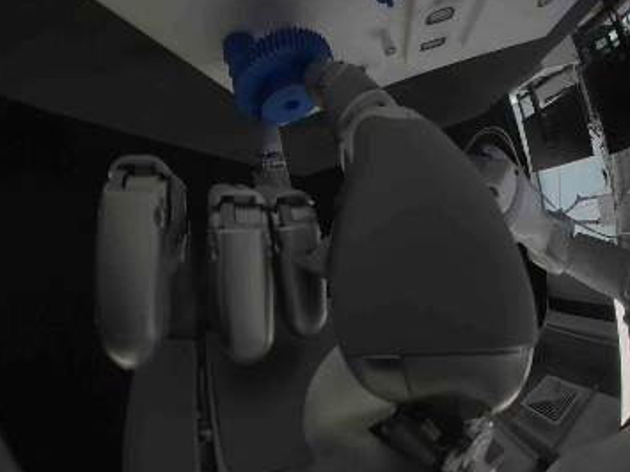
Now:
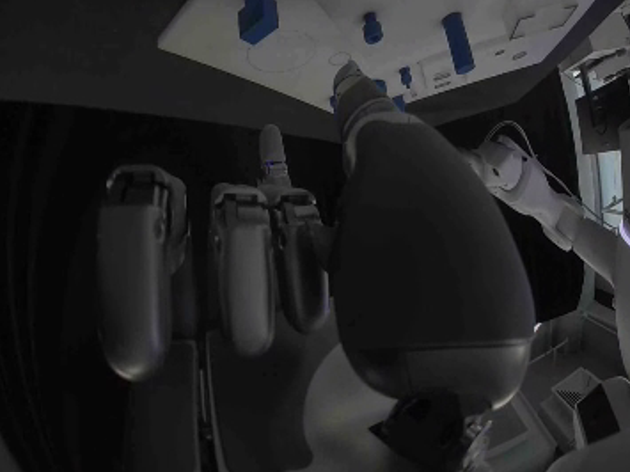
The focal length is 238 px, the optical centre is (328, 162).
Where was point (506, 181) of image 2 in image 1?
[504, 202]
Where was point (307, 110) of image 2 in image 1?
[191, 87]
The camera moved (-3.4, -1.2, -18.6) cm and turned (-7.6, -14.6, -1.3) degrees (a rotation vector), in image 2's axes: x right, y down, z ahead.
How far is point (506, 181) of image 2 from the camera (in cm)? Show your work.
In image 1: (504, 202)
Lens distortion: too large to triangulate
Estimated depth ≈ 41.2 cm
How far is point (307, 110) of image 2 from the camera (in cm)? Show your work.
In image 1: (191, 87)
Lens distortion: too large to triangulate
Estimated depth ≈ 38.2 cm
